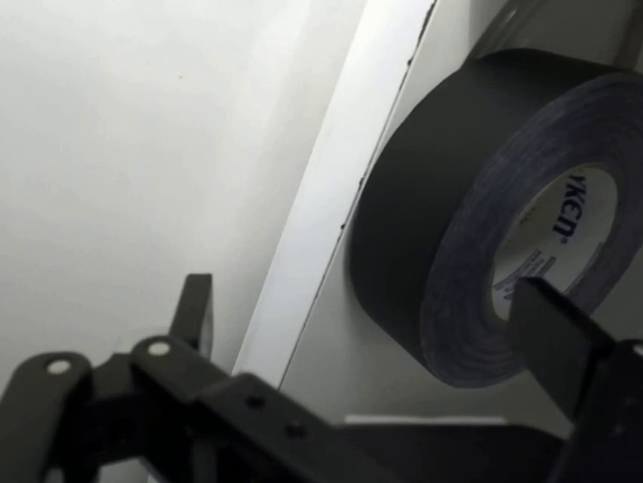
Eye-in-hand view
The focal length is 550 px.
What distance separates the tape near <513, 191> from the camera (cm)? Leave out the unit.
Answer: 21
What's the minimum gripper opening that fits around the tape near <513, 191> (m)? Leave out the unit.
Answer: 0.13
